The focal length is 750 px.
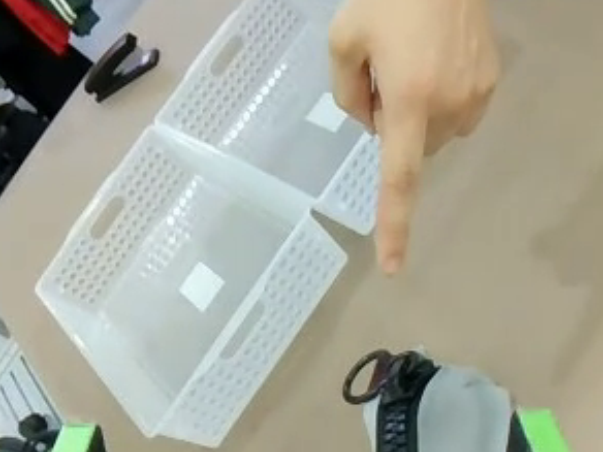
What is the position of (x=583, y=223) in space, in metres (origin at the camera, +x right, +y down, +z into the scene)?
(0.194, -0.001, 0.493)

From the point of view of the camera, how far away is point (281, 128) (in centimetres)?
75.1

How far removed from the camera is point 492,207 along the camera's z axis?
54.8cm

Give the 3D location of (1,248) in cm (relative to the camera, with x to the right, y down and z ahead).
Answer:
(-43.2, 3.3, 102.2)

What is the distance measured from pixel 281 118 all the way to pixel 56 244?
358 millimetres

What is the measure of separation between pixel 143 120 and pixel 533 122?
540 mm

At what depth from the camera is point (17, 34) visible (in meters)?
1.977

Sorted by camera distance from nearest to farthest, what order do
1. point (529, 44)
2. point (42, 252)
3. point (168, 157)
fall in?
1. point (529, 44)
2. point (168, 157)
3. point (42, 252)

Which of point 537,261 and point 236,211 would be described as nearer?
point 537,261

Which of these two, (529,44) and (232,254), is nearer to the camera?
(529,44)

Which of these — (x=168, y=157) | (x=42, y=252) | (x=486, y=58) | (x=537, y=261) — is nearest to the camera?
(x=486, y=58)

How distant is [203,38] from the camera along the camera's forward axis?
95.5 centimetres

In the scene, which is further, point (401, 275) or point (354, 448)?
point (401, 275)

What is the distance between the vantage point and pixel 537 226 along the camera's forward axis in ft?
1.689

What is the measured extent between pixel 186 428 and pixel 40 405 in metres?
0.560

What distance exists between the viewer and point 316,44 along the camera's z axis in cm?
78.8

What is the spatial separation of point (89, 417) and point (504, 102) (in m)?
0.490

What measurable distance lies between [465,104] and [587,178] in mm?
188

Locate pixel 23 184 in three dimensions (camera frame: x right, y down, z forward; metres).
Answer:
(-0.419, -0.062, 1.079)

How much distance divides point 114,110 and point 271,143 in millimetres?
357

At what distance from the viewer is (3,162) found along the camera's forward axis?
3.219m

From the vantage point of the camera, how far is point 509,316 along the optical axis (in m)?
0.495

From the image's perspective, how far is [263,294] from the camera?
0.552 meters
